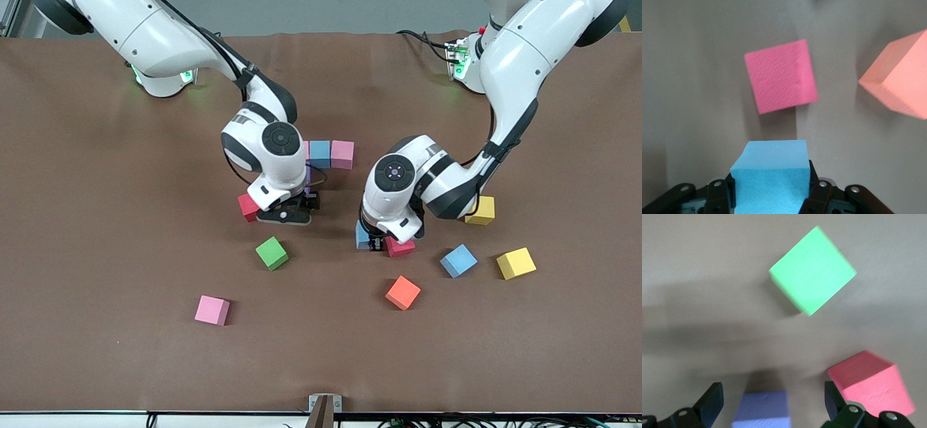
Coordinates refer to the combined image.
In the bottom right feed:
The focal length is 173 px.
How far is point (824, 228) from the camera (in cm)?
22.1
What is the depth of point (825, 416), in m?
0.25
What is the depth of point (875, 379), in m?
0.18
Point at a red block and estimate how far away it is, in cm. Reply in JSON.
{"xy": [871, 385], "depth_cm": 18.2}
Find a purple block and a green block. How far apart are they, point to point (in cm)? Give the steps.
Purple block: pixel (762, 409), depth ≈ 19.8 cm
Green block: pixel (813, 270), depth ≈ 16.4 cm
Difference in the image plane ≈ 15.9 cm
Depth difference = 19.8 − 16.4 = 3.4 cm
Straight-line distance = √(difference in the image plane² + depth difference²) = √(15.9² + 3.4²) = 16.3 cm
